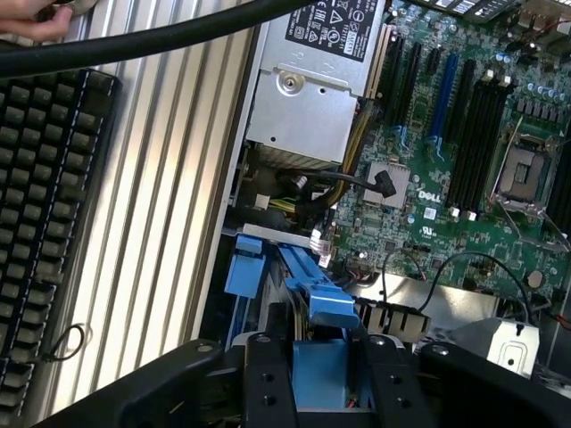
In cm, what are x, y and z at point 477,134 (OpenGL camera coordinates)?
(21.3, 9.3, -38.5)

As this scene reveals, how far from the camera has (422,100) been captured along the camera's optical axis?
37.9cm

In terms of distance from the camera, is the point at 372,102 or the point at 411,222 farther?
the point at 411,222

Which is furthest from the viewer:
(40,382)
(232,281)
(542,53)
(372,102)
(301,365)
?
(542,53)

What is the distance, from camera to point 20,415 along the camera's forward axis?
1.156 feet

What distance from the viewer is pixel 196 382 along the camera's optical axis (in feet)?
0.312

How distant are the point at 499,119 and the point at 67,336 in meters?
0.527

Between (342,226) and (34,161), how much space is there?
12.13 inches

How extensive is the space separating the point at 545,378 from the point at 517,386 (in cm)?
34.2

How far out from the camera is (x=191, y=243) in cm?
38.0

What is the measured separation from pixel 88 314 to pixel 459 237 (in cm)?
41.8

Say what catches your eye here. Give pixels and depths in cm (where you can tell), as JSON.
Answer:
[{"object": "thick black cable", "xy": [160, 37]}, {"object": "disk", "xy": [319, 360], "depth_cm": 11.8}, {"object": "keyboard", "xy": [45, 223], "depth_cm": 33.1}, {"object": "blue drive bay guides", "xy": [245, 267], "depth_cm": 23.0}]

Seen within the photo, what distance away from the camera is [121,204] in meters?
0.371

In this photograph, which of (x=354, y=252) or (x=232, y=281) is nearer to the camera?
(x=232, y=281)

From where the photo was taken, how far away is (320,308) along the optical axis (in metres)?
0.122

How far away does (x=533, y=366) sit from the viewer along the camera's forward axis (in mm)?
328

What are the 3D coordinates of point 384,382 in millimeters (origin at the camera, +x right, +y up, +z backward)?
(25, -41, -87)

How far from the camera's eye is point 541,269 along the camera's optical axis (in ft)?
1.351
